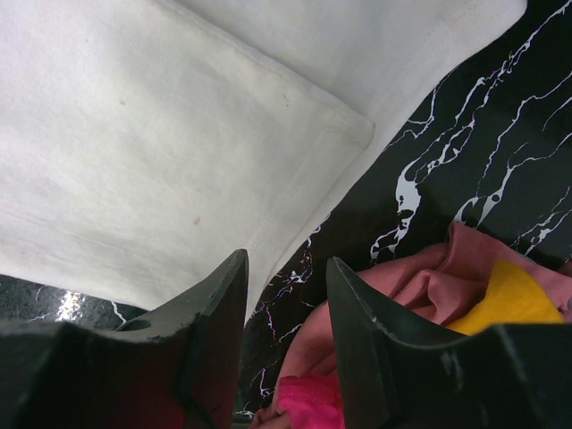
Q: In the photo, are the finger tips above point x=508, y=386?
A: Yes.
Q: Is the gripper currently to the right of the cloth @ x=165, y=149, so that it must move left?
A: Yes
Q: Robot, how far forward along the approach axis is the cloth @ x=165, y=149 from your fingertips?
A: Roughly 4.0 centimeters.
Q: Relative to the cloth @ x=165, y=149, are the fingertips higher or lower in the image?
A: Lower.
